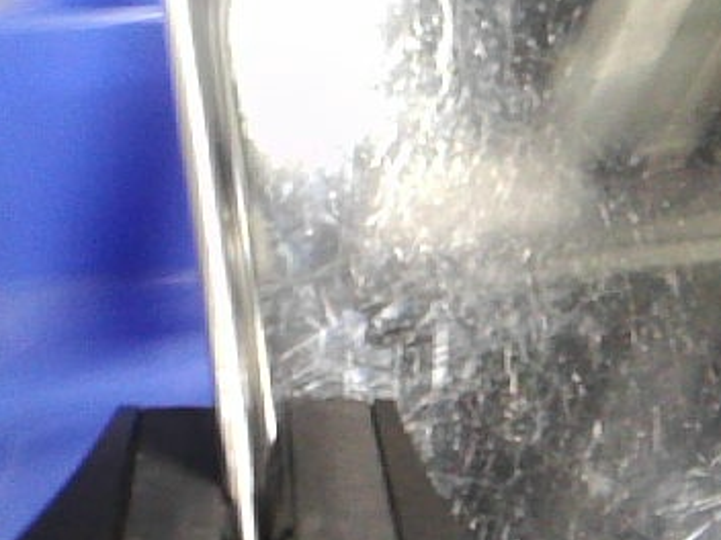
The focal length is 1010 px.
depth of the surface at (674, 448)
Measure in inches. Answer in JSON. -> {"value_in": 7.2}
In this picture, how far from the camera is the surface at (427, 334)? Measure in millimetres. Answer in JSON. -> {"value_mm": 170}
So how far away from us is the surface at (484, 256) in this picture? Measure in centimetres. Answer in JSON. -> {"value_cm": 18.1}
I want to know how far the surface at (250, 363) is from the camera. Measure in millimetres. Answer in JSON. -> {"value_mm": 123}
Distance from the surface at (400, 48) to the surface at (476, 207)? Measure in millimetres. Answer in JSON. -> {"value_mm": 32}
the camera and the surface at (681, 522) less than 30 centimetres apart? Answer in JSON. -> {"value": true}
